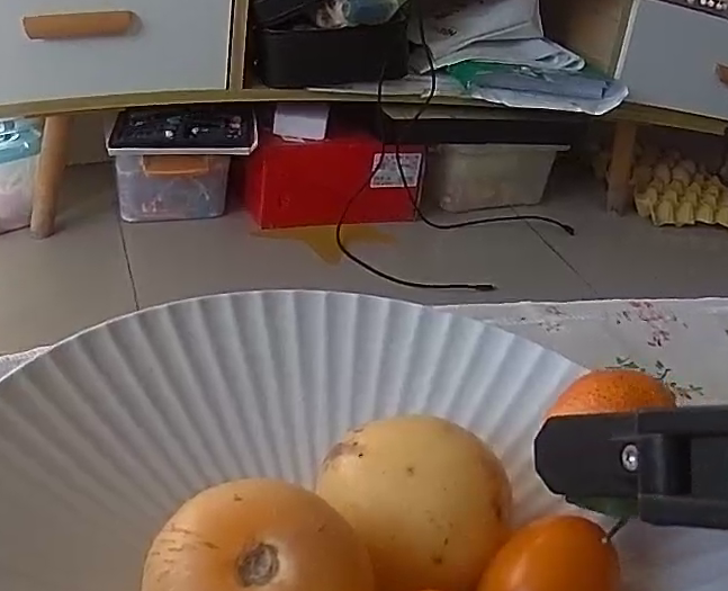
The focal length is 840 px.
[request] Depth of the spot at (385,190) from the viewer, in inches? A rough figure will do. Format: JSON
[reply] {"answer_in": 45}
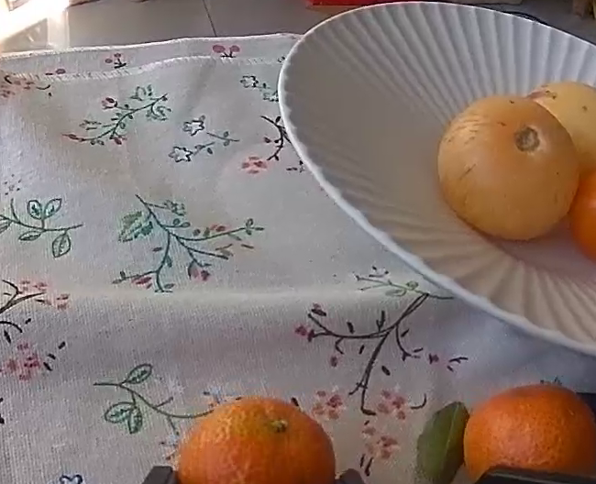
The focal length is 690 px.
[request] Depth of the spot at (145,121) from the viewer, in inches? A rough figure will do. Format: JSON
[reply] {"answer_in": 11}
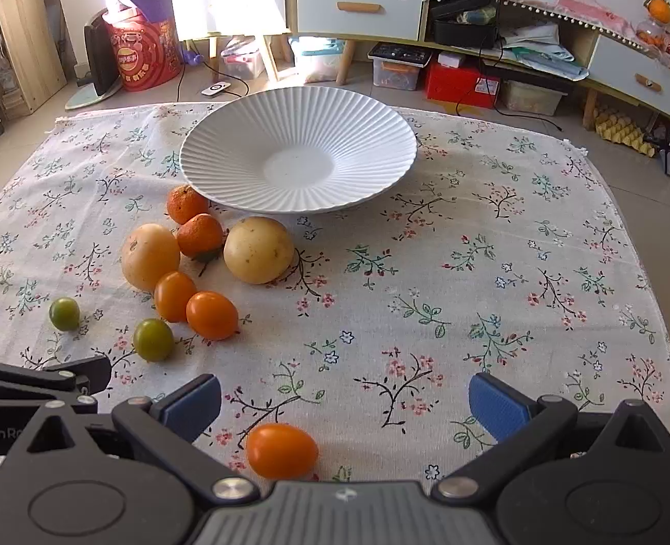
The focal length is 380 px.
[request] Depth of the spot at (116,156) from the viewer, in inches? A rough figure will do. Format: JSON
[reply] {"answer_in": 15}
